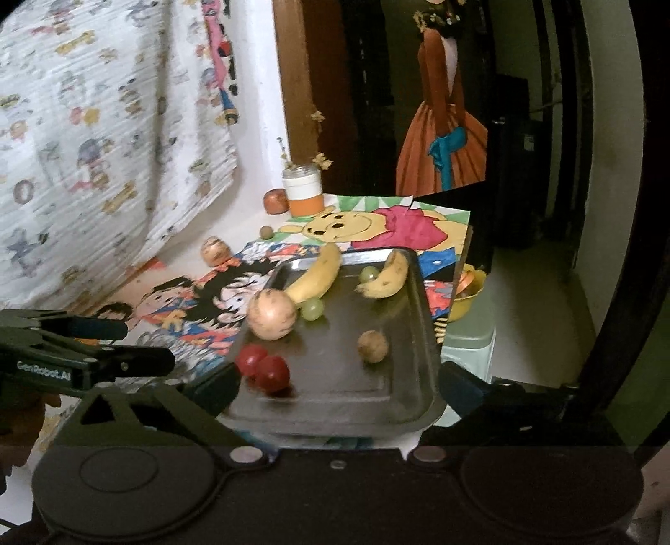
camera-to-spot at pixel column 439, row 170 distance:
42.2 in
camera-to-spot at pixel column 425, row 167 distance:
40.4 in
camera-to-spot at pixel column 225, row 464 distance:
2.0 in
